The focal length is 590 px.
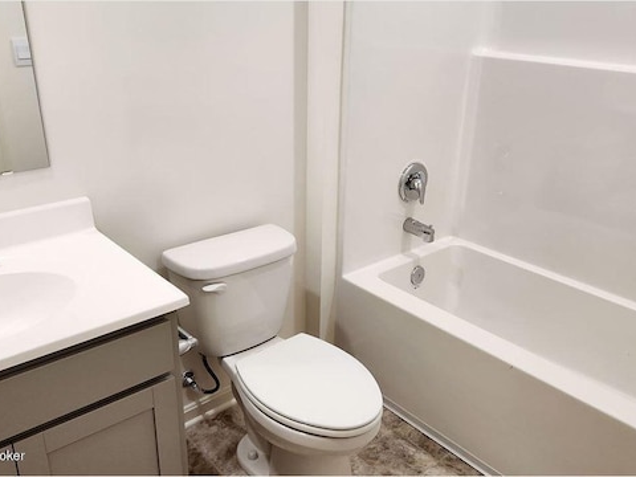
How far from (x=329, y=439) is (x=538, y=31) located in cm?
160

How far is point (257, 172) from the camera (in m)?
1.90

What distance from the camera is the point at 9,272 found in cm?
138

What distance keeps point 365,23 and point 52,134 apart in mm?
984

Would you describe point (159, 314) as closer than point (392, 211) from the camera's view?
Yes

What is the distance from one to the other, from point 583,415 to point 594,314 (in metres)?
0.66

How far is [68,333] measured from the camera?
1119 mm

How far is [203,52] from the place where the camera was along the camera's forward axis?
65.5 inches

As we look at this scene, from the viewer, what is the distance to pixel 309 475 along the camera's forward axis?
1737 mm

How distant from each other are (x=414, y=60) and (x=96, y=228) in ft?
3.90

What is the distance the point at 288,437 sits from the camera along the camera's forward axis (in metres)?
1.52

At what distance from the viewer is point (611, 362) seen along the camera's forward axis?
2.07 m

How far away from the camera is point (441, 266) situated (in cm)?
241

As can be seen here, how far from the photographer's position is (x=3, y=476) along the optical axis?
3.73 feet

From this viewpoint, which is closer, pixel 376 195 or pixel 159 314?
pixel 159 314

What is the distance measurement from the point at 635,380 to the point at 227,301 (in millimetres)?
1423

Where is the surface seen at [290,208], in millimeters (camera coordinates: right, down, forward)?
(-94, -104, 2038)

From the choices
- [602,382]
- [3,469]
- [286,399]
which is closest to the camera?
[3,469]

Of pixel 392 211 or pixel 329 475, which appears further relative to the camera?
pixel 392 211

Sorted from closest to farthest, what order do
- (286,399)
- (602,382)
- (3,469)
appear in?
(3,469), (286,399), (602,382)

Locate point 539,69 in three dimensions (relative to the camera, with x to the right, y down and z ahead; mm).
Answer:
(797, -607, 2102)

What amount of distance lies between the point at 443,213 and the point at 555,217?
448 mm

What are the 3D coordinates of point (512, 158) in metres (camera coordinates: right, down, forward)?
(0.75, -0.31, 2.26)
